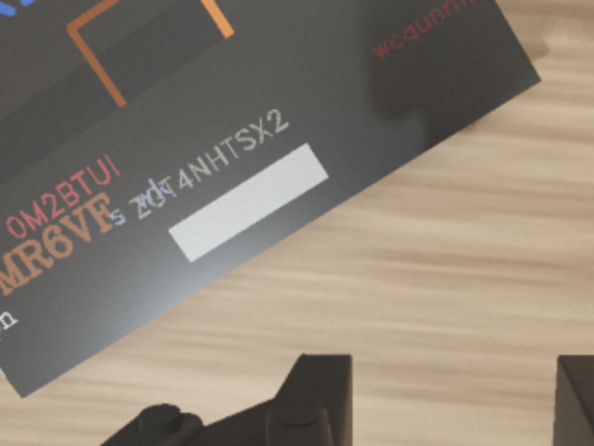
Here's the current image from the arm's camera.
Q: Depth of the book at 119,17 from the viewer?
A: about 17.5 centimeters
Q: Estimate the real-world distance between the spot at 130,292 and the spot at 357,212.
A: about 5.3 centimeters
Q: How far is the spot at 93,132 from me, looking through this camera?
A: about 18.2 centimeters
